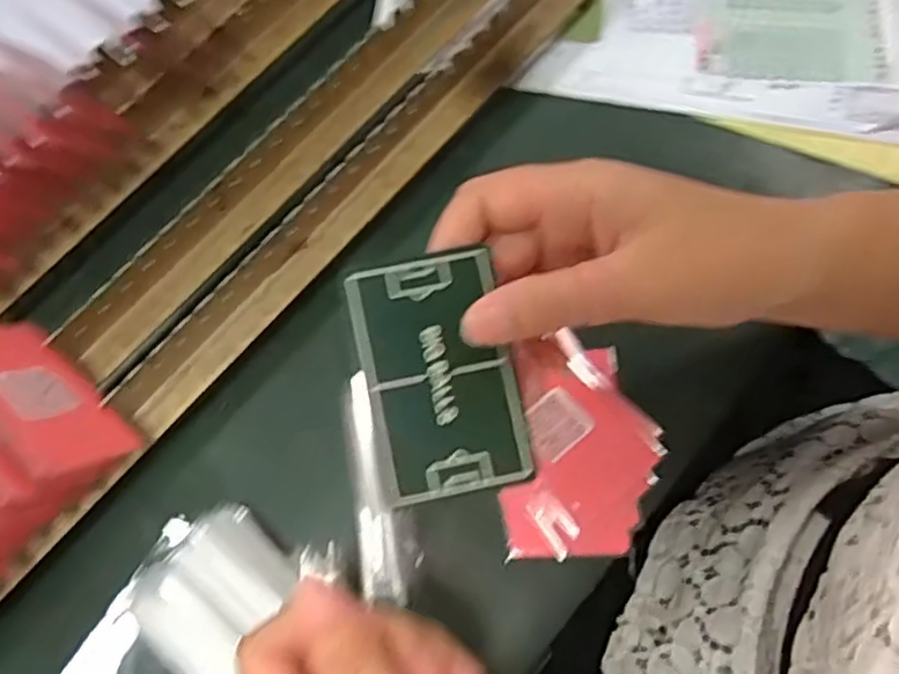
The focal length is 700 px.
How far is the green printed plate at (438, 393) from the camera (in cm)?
24.3
